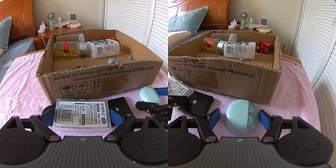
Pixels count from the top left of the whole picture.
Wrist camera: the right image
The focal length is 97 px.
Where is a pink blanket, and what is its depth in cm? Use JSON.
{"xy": [294, 90], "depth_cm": 20.6}
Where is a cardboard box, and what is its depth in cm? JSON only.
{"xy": [230, 80], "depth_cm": 15.5}
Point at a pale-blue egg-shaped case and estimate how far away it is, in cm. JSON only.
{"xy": [241, 116], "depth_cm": 13.0}
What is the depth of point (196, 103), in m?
0.166
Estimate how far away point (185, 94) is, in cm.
16.5
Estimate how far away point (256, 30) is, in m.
0.882
